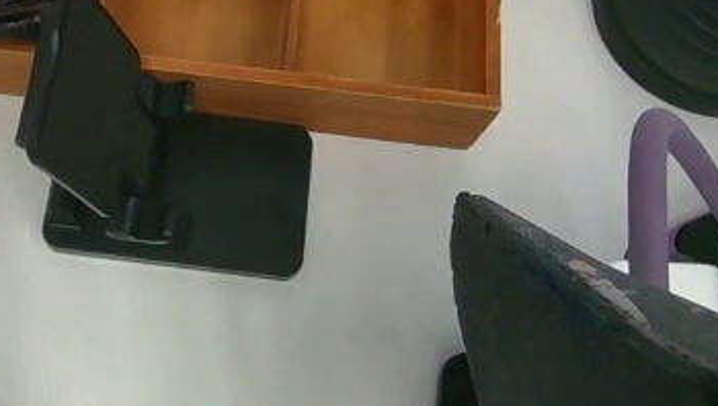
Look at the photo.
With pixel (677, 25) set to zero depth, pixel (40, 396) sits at -3.4 inches.
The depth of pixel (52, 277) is 14.7 inches.
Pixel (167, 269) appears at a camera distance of 15.1 inches.
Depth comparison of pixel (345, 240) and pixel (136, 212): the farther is pixel (345, 240).
